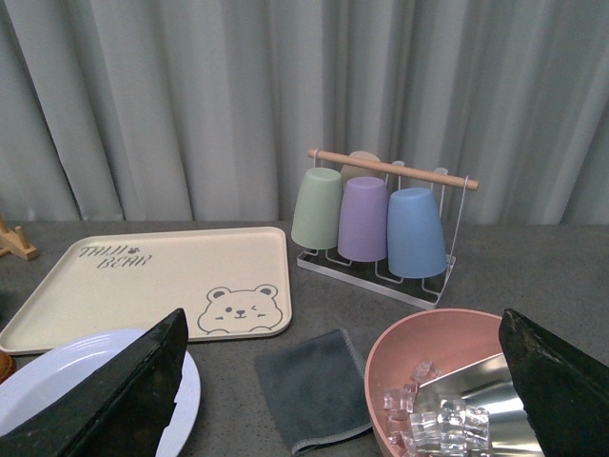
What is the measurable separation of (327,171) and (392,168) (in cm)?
9.3

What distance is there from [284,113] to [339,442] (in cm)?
53.2

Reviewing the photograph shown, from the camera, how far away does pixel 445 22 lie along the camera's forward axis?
1.961 feet

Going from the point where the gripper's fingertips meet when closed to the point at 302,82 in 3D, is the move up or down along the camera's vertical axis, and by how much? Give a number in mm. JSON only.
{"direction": "up", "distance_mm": 280}

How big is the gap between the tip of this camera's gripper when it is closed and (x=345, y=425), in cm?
33.2

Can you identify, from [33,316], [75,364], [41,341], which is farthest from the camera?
[33,316]

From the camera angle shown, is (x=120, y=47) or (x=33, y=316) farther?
(x=120, y=47)

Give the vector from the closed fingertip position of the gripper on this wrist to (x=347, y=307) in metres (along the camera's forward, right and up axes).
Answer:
(0.445, 0.054, -0.085)

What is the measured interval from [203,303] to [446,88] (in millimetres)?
532

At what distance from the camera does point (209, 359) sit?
470mm

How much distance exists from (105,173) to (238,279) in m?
0.363

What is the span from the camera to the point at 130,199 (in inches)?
30.27

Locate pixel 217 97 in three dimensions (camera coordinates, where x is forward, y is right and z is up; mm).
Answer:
(643, -149, 231)

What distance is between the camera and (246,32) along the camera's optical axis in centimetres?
59.5

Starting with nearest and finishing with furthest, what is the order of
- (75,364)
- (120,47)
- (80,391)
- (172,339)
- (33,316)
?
(80,391) < (172,339) < (75,364) < (33,316) < (120,47)

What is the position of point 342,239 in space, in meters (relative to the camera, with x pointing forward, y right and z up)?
(0.552, 0.054, -0.009)

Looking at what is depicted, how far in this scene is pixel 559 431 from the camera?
0.263ft

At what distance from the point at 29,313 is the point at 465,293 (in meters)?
0.643

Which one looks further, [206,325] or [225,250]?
[225,250]

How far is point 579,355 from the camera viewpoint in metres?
0.080

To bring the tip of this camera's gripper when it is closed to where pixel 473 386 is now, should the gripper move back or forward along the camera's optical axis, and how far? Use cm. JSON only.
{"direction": "forward", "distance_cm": 24.2}

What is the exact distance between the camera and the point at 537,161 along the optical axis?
0.721 meters

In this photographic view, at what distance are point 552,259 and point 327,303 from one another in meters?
0.406

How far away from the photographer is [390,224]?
1.659ft

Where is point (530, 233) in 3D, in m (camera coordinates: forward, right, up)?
(0.722, 0.433, -0.001)

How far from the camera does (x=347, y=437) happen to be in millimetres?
369
